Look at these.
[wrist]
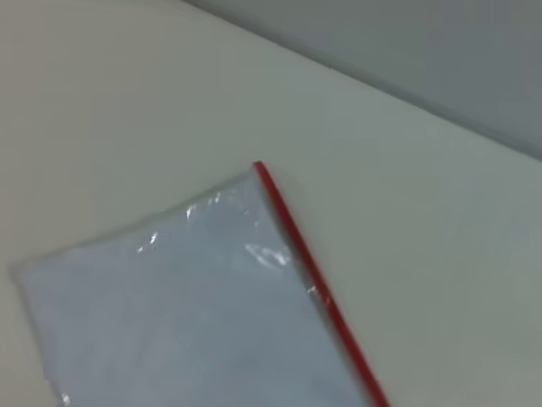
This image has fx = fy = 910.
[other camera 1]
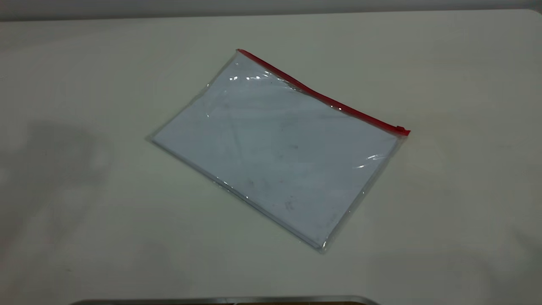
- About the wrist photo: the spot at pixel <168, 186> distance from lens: 82.6 cm
